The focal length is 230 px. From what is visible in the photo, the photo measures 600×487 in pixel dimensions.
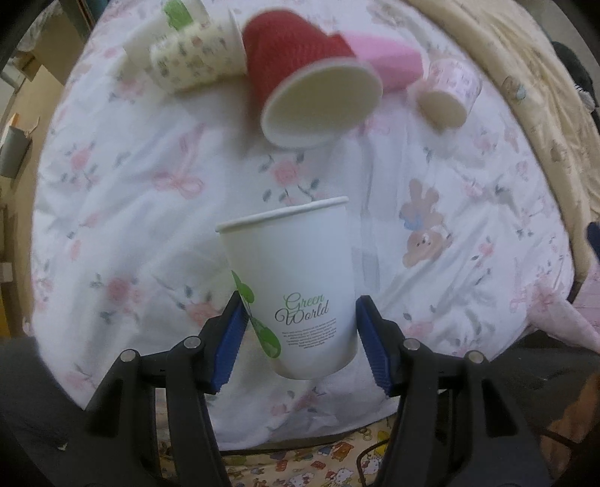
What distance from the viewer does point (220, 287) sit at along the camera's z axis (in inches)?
5.77

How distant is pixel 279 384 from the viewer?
0.139m

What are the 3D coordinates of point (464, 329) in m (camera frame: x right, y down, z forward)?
(0.161, 0.088, 0.173)

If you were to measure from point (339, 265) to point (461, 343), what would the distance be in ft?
0.605

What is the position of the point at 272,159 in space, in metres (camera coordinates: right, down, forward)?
(-0.022, -0.061, 0.167)

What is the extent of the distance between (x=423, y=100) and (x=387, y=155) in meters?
0.091

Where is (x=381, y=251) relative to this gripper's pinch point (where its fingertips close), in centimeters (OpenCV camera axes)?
(6.2, -2.6, 4.0)

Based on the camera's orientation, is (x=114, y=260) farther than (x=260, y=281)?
Yes

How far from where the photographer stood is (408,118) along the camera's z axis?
0.623 feet

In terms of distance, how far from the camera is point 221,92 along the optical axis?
6.22 inches

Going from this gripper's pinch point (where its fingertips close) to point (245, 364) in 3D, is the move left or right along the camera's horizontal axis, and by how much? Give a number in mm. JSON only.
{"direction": "left", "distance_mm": 39}

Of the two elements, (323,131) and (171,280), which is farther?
(323,131)

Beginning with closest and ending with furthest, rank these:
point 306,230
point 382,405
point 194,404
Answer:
1. point 194,404
2. point 306,230
3. point 382,405

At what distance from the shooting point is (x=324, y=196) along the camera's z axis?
17.1 cm

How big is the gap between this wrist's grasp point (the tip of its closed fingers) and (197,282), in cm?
7.2

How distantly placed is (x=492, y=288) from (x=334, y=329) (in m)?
0.212

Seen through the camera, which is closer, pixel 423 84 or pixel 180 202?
pixel 180 202

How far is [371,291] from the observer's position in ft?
0.541

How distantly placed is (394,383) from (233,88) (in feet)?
0.718

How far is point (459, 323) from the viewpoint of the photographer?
0.571ft

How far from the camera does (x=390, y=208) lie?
176 millimetres

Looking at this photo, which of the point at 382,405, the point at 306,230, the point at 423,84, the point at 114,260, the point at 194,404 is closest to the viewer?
the point at 194,404

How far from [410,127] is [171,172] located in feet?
0.713

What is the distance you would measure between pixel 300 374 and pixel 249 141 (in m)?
0.159

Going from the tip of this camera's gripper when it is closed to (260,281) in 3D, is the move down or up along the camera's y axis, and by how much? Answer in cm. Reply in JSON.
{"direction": "up", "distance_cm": 1.9}

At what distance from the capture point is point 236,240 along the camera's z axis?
84 mm

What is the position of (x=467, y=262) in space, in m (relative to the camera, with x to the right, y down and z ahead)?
(0.160, 0.021, 0.181)
